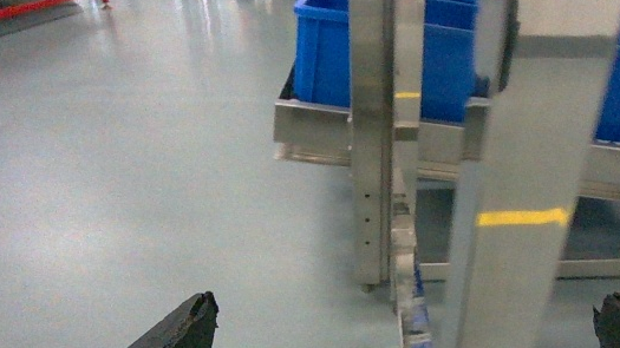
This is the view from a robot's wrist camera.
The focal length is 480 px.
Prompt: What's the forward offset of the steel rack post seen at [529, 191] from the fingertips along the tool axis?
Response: 0.078 meters.

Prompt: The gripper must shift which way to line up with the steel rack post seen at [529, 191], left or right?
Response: Right.

